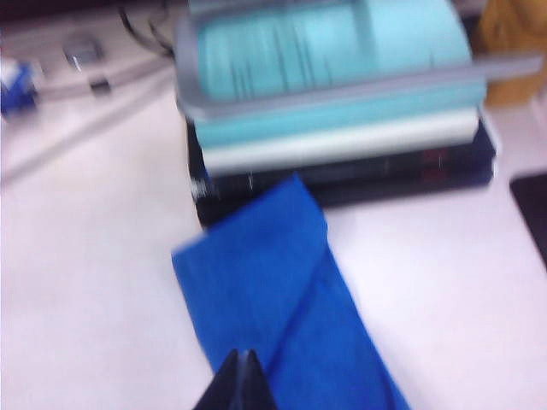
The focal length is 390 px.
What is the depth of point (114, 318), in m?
0.368
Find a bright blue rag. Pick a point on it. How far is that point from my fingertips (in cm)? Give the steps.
Where the fingertips would meet: at (242, 354), depth ≈ 9.6 cm
Bright blue rag: at (265, 289), depth ≈ 35.6 cm
Forward = object depth − fingertip depth = 35.6 − 9.6 = 26.0 cm
Right of the fingertips ≈ -0.3 cm
Down from the fingertips ≈ 4.2 cm
Total distance = √(forward² + right² + down²) = √(26.0² + (-0.3)² + 4.2²) = 26.3 cm
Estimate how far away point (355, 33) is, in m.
0.371
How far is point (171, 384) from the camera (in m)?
0.340
